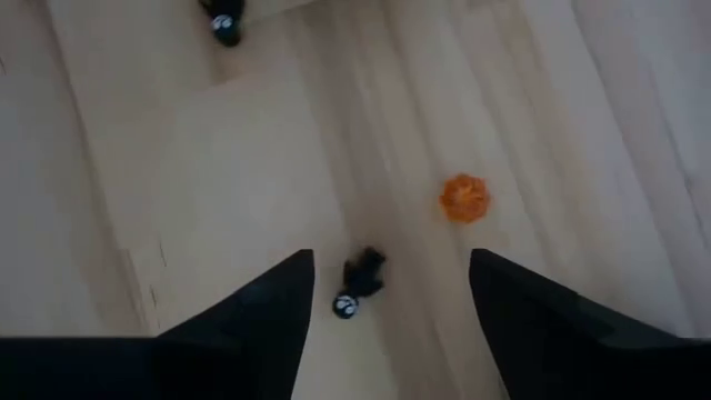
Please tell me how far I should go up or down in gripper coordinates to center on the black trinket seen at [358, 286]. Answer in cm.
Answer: Down by 4.0 cm
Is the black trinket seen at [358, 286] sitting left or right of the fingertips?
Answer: Left
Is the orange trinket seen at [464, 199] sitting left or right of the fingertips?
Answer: Right
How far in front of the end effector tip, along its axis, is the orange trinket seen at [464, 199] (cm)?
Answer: Around 6.5 cm
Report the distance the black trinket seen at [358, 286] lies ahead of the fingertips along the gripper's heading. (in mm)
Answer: Around 47 mm
